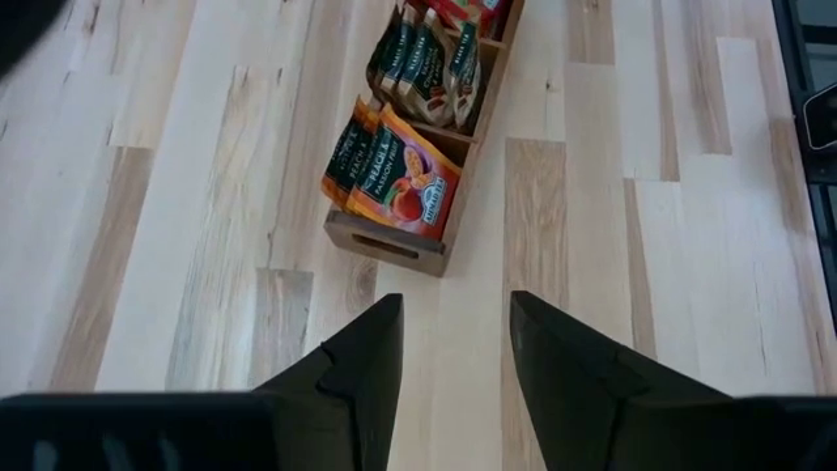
1. how far is the wooden tray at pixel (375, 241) in front of gripper along the direction its pointing
Use a full sentence.
The gripper's remaining advance to be level with the wooden tray is 152 millimeters.
2. How should I move, left or right, to get my gripper in line with the wooden tray? Use a full sentence.
The side of the gripper that the wooden tray is on is the left.
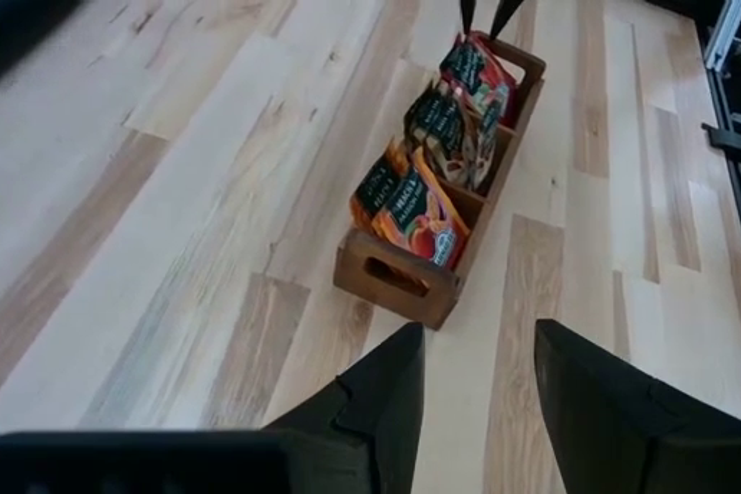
3. how far is the wooden tray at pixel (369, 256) in front of gripper along the direction its pointing
Use a full sentence.
The gripper's remaining advance to be level with the wooden tray is 166 millimeters.
4. How should I move, left or right, to get my gripper in line with the wooden tray? Use a full sentence.
The side of the gripper that the wooden tray is on is the left.
